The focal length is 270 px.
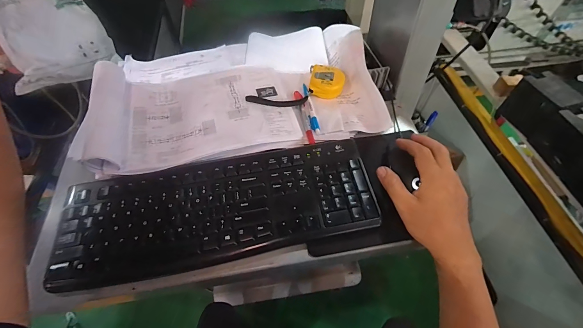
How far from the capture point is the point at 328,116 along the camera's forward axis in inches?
18.63

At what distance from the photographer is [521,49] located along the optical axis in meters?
1.869

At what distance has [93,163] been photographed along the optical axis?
14.77 inches

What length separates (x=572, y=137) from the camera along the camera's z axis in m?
0.728

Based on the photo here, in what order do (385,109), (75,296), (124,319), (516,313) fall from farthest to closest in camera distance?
(124,319) > (516,313) > (385,109) > (75,296)

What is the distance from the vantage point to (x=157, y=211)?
380 mm

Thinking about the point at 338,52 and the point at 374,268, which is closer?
the point at 338,52

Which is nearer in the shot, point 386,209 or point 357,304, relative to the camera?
point 386,209

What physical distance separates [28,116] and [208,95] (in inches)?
26.88

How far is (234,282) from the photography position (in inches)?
47.41

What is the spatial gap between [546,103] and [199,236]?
0.985 metres

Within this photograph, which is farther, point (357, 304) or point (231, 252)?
point (357, 304)

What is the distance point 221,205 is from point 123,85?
0.302m

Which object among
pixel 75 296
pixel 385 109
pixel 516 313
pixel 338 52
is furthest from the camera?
pixel 516 313

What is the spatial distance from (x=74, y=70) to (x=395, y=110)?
2.402 ft

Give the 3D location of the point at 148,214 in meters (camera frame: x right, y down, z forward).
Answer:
(-0.200, 0.071, 0.379)

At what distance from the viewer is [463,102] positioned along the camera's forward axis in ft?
3.832

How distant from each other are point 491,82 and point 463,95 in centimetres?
15.0

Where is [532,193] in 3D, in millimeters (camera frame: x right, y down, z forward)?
(826, 100, 930)

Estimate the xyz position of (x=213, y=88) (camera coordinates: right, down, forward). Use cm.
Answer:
(-14.5, -13.9, 50.2)

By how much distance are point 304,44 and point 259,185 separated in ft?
1.146

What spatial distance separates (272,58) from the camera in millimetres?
567

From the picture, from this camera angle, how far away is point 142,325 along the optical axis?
1259mm
